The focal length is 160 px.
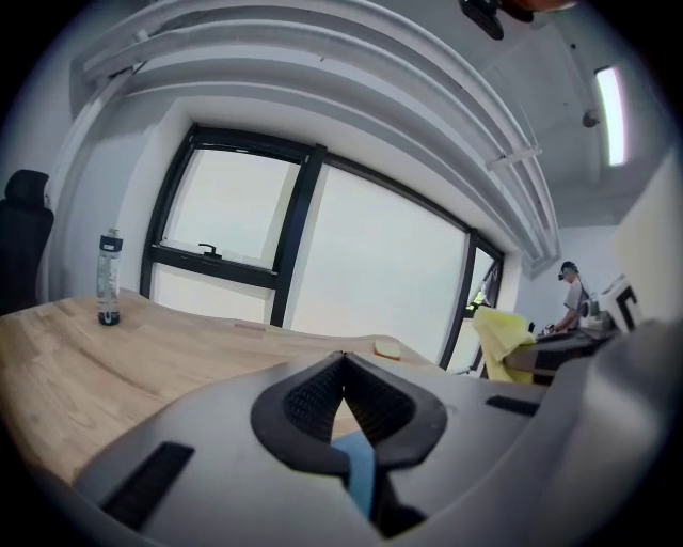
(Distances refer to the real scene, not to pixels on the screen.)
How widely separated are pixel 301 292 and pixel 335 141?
3.206ft

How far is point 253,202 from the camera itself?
2.882ft

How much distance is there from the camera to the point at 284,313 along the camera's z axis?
2.909 feet

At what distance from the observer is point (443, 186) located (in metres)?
0.970

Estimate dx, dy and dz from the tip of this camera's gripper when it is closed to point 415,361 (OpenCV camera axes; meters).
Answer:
(0.279, 0.289, 0.433)

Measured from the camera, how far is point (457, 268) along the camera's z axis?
4.733ft

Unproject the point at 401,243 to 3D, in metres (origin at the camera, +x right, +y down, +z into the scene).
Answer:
(0.479, -0.237, 1.216)

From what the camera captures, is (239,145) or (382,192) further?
(382,192)

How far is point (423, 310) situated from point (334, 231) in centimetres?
101.9

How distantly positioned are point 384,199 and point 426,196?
38.8 cm

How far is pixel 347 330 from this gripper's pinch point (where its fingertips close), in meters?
1.068

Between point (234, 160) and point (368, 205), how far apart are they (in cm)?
97.5

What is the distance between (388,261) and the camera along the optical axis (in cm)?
118.7

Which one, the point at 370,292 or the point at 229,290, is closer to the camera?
the point at 229,290

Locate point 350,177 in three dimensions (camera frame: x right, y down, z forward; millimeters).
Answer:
(67, -686, 1061)

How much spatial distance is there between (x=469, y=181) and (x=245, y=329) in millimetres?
1747

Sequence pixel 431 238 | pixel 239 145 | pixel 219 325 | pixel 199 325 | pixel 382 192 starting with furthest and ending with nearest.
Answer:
pixel 431 238, pixel 382 192, pixel 239 145, pixel 219 325, pixel 199 325

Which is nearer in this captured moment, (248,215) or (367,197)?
(248,215)

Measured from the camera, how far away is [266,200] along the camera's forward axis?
2.954 ft

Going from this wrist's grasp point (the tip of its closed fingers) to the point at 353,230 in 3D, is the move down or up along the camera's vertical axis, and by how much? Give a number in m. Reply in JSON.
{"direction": "up", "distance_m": 0.350}

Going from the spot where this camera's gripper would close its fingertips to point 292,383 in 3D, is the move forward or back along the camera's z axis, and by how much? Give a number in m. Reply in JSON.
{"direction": "back", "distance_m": 0.046}

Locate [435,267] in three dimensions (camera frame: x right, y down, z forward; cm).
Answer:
(86.3, -4.9, 134.3)

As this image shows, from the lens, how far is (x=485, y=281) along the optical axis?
1825mm

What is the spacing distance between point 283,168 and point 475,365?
2.871m

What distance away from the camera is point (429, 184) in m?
1.013

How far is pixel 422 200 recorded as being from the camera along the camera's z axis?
3.919 ft

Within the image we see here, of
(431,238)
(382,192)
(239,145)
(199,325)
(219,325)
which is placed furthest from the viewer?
(431,238)
